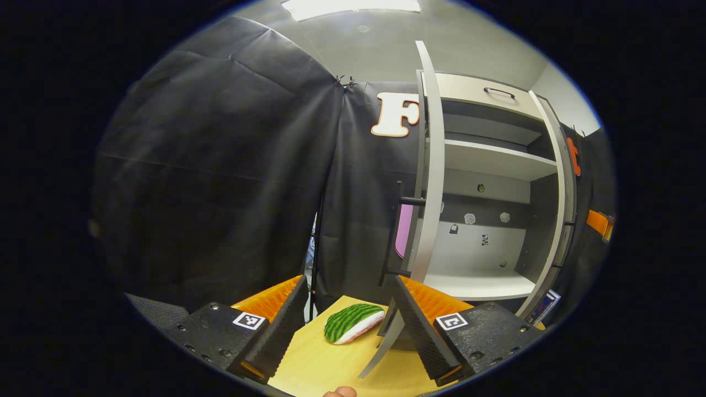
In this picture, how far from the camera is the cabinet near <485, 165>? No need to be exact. 449 millimeters
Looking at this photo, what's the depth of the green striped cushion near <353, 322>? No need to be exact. 426 millimeters
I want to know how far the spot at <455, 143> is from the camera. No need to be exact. 378 millimeters
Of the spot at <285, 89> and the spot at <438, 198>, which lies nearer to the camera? The spot at <438, 198>
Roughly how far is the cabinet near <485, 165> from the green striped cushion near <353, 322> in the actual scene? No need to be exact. 711 millimeters
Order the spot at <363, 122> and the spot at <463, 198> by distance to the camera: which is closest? The spot at <463, 198>
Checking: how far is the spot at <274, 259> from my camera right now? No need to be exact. 522 millimeters
